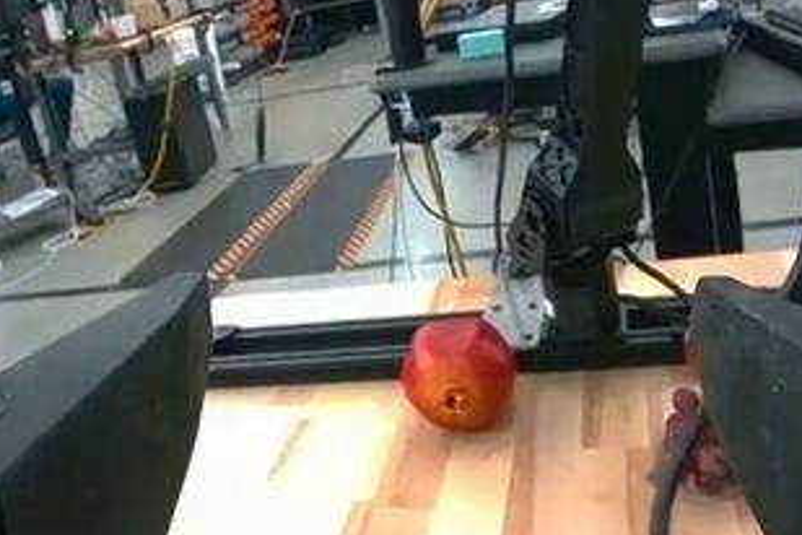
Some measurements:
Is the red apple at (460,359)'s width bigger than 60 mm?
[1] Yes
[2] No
[1]
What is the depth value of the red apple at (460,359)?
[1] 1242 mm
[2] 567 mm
[2]
